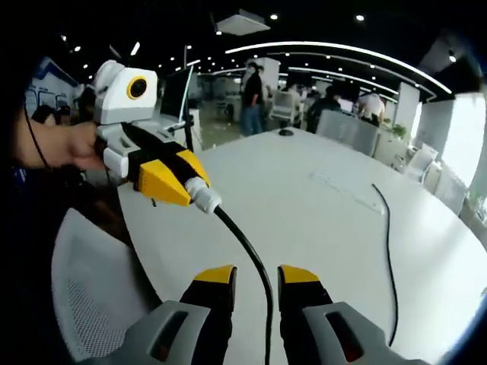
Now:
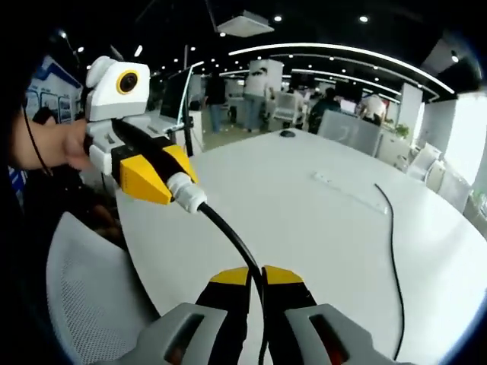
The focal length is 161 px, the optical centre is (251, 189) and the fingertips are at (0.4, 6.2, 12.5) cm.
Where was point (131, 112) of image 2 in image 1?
[140, 117]
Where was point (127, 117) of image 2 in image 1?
[136, 121]
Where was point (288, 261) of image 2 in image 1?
[292, 257]
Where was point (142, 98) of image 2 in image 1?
[151, 103]
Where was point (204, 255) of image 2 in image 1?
[210, 251]
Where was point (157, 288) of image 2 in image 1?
[164, 282]
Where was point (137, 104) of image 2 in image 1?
[146, 109]
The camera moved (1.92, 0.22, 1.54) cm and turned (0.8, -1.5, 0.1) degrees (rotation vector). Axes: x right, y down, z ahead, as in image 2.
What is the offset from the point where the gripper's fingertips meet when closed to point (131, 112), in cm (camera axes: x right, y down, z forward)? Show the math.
Same point in image 1: (140, 117)
Lens distortion: too large to triangulate
Depth ≈ 13.5 cm
Right of the camera ≈ -14.2 cm
Down from the camera ≈ -9.0 cm
From the fingertips = (right, down, depth) − fingertips = (-14.2, -9.0, 13.5) − (0.4, 6.2, 12.5) = (-14.6, -15.2, 1.0) cm
Between the fingers? no
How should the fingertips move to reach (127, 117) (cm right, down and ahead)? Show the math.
Same point in image 1: (136, 121)
Lens distortion: too large to triangulate
Depth ≈ 13.3 cm
Right of the camera ≈ -14.5 cm
Down from the camera ≈ -8.4 cm
From the fingertips = (right, down, depth) − fingertips = (-14.5, -8.4, 13.3) − (0.4, 6.2, 12.5) = (-14.9, -14.6, 0.8) cm
Between the fingers? no
